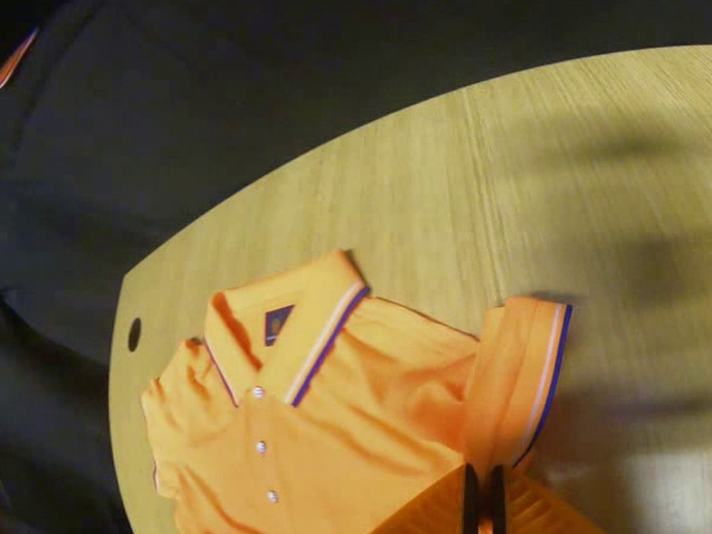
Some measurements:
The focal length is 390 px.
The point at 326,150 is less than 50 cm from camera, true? yes
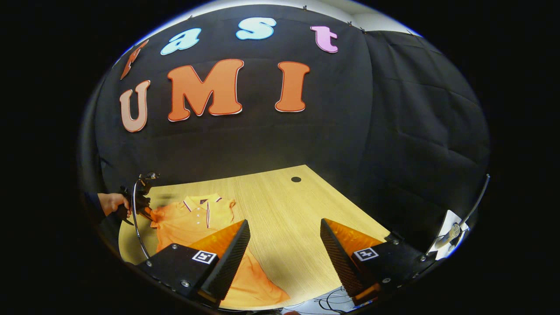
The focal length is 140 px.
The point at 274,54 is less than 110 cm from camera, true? yes
